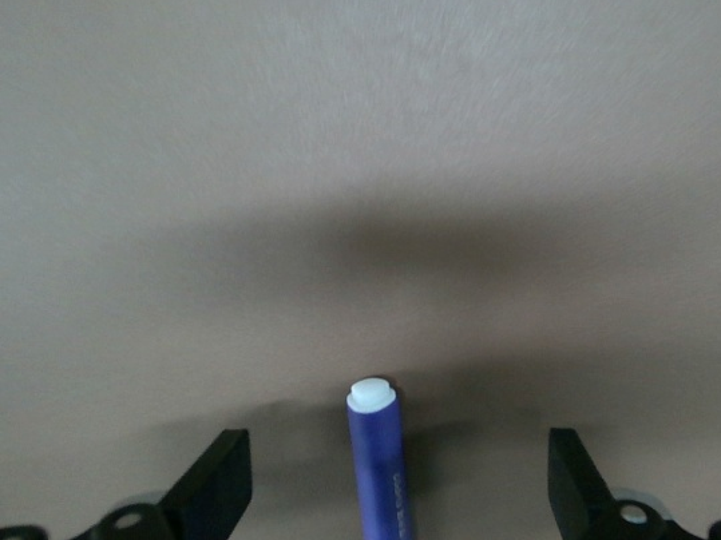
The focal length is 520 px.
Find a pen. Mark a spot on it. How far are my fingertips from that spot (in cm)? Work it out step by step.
Where the fingertips would meet: pixel (399, 442), depth ≈ 16.4 cm
Pen: pixel (377, 473), depth ≈ 15.5 cm
Forward = object depth - fingertip depth = 15.5 - 16.4 = -0.9 cm
Right of the fingertips ≈ -0.6 cm
Down from the fingertips ≈ 0.6 cm
Total distance = √(forward² + right² + down²) = √((-0.9)² + (-0.6)² + 0.6²) = 1.2 cm
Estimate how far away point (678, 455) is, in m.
0.164
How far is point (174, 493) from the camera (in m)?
0.116
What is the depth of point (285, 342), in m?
0.159
